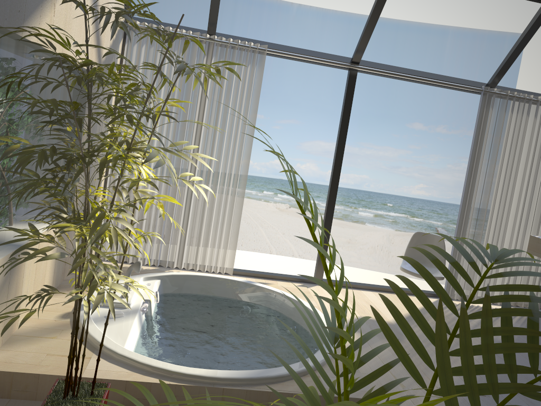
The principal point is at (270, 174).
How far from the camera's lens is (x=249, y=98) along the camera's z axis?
4.10 meters

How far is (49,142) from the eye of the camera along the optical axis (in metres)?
2.65

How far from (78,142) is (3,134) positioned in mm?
1122

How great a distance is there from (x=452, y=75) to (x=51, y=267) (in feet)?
45.2

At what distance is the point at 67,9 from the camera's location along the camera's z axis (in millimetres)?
2482

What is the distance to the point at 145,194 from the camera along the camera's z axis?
1.75 m

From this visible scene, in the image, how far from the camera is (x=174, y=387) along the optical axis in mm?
2143

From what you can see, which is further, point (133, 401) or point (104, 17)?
point (104, 17)

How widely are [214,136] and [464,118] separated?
475 inches

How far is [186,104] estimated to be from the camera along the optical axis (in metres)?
4.06

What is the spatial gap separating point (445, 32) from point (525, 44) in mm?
10991

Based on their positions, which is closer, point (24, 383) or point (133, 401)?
point (133, 401)

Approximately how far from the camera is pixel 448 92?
46.9 ft

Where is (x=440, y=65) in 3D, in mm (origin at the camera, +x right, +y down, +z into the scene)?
(5202, -3345, 14280)

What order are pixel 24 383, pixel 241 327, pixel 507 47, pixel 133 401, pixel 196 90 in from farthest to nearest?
pixel 507 47
pixel 196 90
pixel 241 327
pixel 24 383
pixel 133 401

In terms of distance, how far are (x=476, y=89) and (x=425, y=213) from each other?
35.4ft

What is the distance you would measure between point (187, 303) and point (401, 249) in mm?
12346

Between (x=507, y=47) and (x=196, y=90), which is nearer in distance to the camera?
(x=196, y=90)

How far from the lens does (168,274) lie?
3.59 metres

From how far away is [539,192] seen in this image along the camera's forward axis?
4.64 m

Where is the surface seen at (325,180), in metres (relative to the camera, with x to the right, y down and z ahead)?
(1.75, 0.16, 14.82)

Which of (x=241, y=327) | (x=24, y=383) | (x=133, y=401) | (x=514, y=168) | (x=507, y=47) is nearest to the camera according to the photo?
(x=133, y=401)

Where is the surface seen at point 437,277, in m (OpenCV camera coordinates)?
(1.39, 0.85, 3.88)
